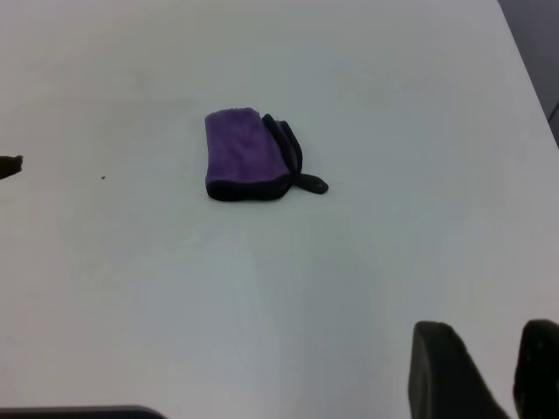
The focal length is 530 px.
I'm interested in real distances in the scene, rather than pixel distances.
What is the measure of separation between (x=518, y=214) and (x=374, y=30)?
0.323m

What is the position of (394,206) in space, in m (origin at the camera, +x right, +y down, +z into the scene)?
(0.129, -0.008, 0.574)

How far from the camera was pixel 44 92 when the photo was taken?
0.656m

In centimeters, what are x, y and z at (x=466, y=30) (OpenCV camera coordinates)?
(26.2, -25.1, 73.1)

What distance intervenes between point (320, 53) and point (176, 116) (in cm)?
21.1

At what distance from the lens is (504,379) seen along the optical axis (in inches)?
18.69

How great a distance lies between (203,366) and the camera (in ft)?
1.565

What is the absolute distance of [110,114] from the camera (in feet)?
2.095

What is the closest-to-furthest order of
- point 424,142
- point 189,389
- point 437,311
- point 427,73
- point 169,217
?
point 189,389 < point 437,311 < point 169,217 < point 424,142 < point 427,73

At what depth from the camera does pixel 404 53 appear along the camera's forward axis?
2.314 ft

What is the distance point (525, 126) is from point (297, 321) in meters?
0.372

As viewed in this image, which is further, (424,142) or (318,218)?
(424,142)

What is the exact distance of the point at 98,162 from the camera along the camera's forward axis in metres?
0.599

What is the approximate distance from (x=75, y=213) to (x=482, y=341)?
42.4cm

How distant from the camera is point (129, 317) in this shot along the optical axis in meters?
0.501

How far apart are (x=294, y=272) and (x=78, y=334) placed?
0.690ft

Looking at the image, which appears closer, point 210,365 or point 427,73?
point 210,365

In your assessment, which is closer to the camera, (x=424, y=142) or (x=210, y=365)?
(x=210, y=365)

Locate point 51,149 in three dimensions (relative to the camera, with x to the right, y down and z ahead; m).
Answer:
(-0.253, -0.073, 0.608)

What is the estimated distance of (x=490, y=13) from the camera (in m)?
0.752

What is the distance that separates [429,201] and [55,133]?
0.431 metres

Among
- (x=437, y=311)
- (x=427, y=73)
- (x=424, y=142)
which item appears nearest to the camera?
(x=437, y=311)

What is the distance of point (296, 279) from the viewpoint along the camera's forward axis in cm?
52.4
